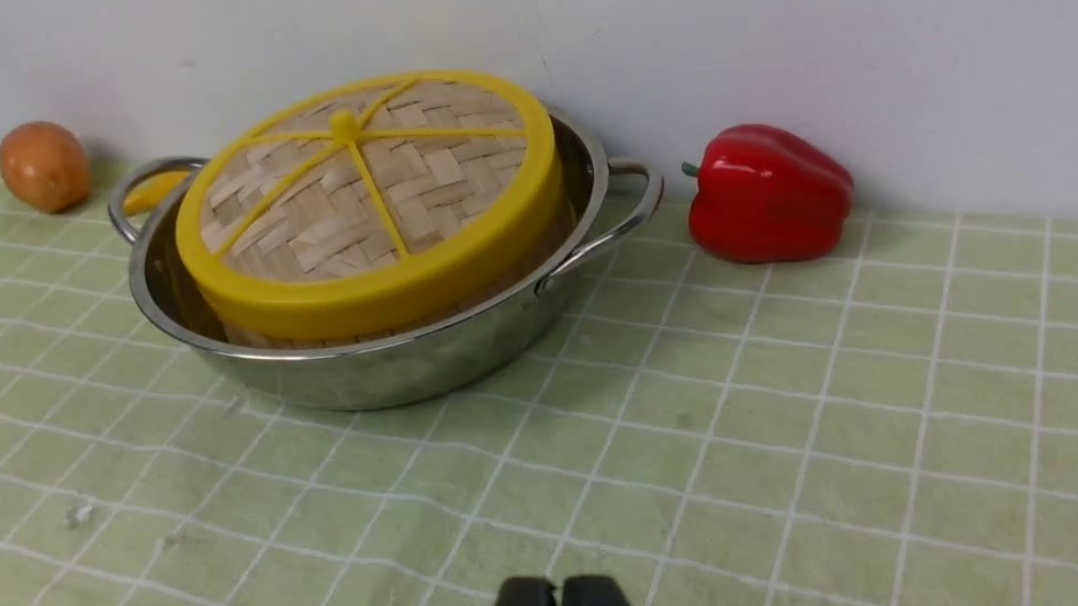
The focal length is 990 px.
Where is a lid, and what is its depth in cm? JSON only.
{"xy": [358, 211], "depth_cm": 52.3}
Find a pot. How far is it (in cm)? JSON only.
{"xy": [397, 370], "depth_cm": 50.0}
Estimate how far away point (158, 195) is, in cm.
74.1
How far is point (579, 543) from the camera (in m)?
0.459
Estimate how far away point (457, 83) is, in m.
0.611
